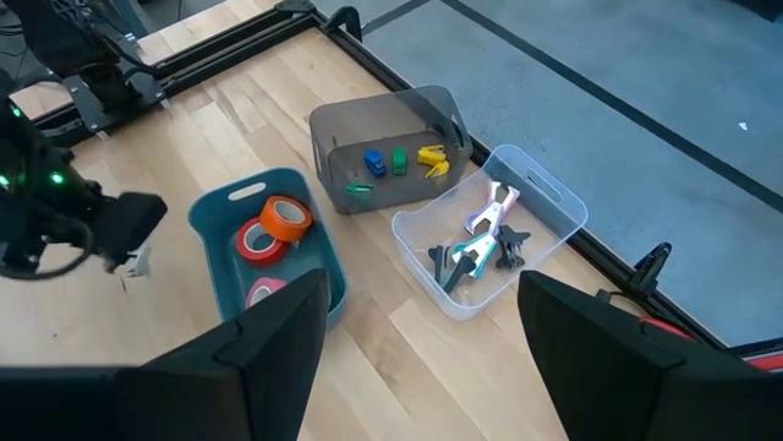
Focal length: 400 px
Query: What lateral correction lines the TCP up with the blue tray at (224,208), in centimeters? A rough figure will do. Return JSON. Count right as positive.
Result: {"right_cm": -22}
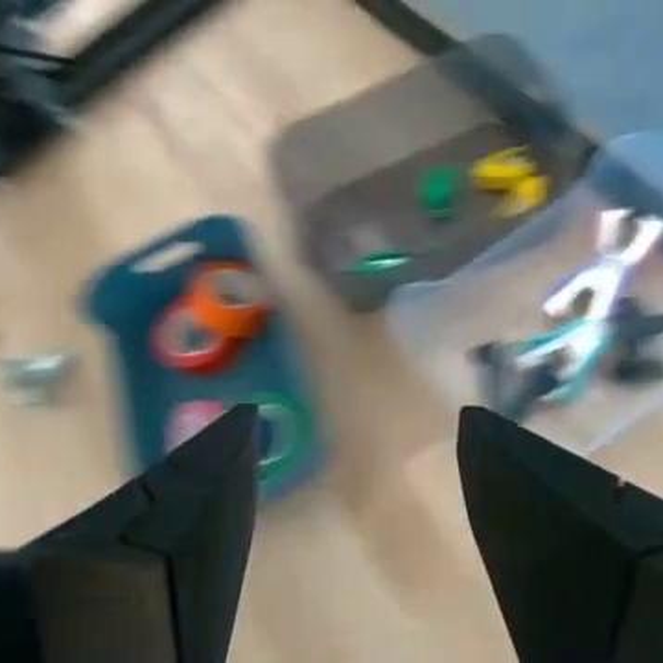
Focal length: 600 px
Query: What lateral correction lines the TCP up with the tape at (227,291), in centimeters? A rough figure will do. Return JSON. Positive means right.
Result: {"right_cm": -7}
